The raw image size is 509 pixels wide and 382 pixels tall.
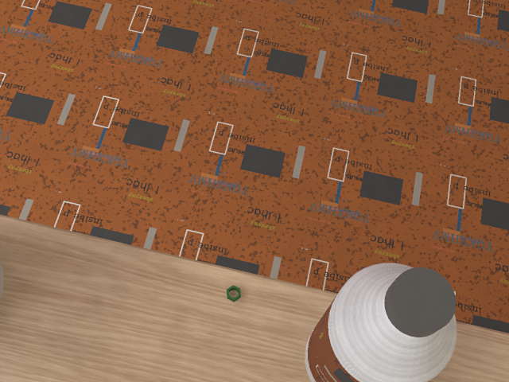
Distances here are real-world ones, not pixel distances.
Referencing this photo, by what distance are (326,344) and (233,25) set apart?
3.891ft

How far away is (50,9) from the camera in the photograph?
4.737ft

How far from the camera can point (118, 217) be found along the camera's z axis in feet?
4.119

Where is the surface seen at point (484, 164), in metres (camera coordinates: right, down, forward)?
(0.480, -0.056, 1.350)

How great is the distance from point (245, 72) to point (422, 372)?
1.140 m

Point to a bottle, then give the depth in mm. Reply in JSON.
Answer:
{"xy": [385, 328], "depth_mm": 313}

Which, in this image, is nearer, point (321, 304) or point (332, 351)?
point (332, 351)

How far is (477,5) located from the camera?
1.520m

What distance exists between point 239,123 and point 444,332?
1.061m

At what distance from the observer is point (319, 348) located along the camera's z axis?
1.270ft

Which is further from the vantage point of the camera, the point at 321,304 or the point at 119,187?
the point at 119,187

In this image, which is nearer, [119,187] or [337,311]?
[337,311]

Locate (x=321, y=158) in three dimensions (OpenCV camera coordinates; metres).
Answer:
(0.138, -0.066, 1.333)

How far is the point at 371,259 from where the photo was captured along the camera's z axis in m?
1.251

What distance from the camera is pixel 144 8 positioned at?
57.50 inches

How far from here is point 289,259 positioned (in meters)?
1.241

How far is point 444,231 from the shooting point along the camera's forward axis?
1.283 m

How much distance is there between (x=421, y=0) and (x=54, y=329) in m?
1.310
